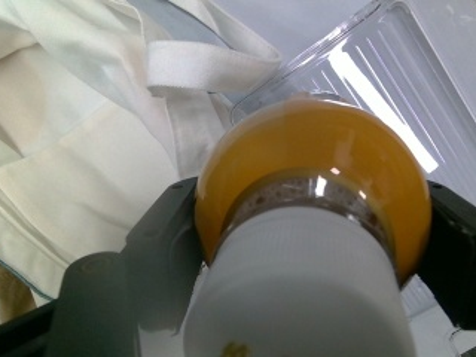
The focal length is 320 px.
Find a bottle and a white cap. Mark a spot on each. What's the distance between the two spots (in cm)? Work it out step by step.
Bottle: at (296, 223), depth ≈ 6.1 cm
White cap: at (298, 298), depth ≈ 5.2 cm
Difference across the image ≈ 1.1 cm
Depth difference = 6.1 - 5.2 = 0.9 cm
Distance = sqrt(difference across the image^2 + depth difference^2) = sqrt(1.1^2 + 0.9^2) = 1.4 cm
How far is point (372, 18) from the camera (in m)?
0.254
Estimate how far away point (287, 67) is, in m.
0.267
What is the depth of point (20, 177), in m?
0.278
